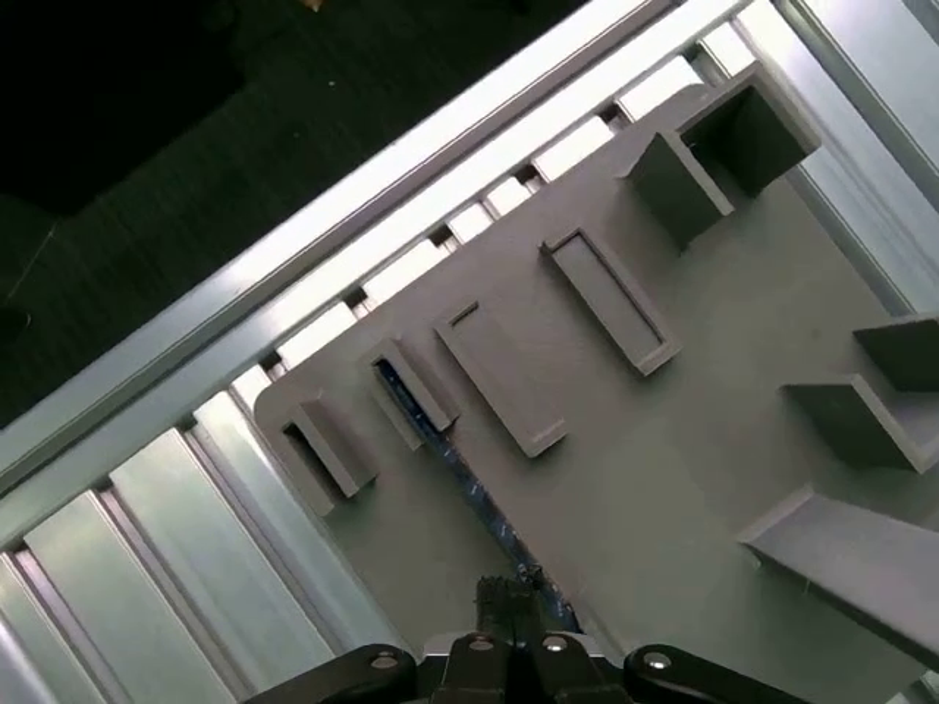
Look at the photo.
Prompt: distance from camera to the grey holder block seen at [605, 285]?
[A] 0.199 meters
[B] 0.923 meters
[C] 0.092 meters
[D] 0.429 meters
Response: A

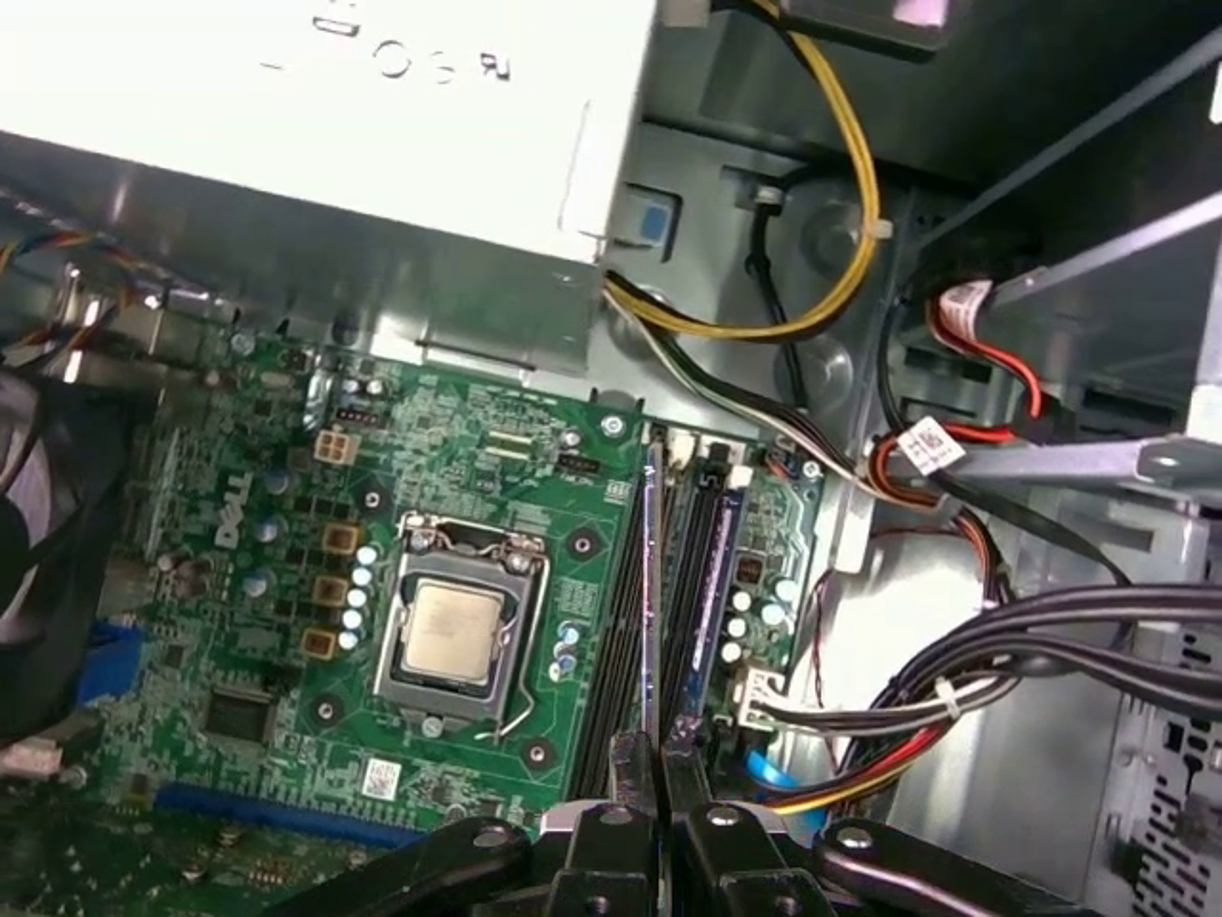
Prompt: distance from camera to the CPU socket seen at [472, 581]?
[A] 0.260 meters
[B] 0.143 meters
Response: A

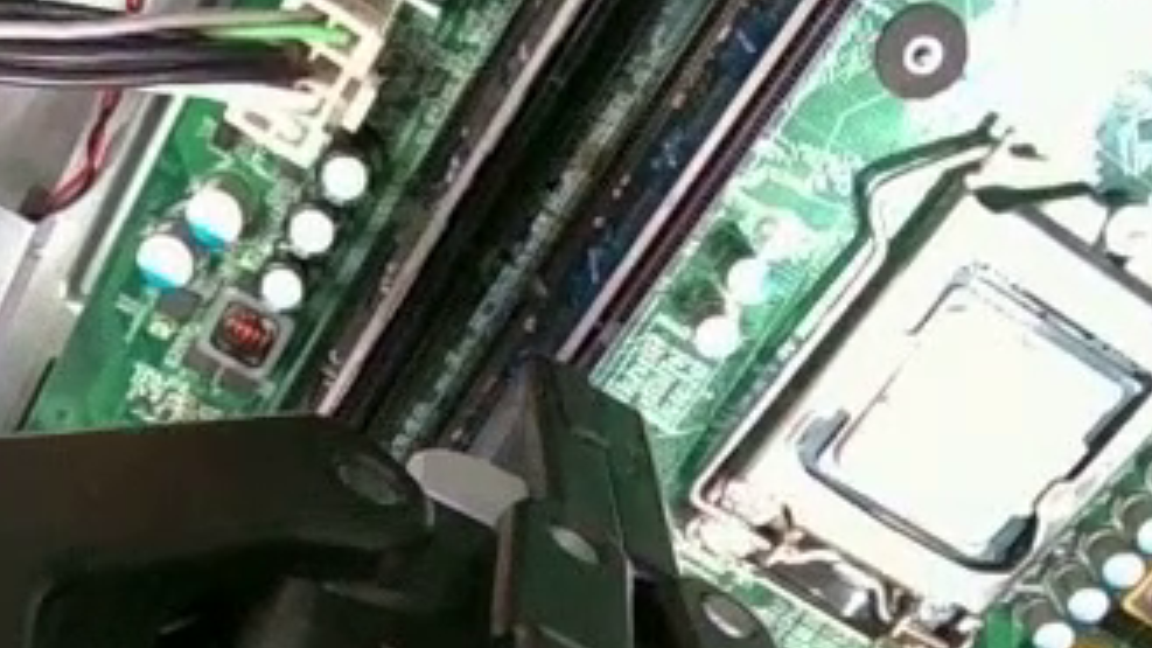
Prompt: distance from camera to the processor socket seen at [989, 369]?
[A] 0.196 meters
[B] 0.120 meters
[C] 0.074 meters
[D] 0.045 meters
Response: A

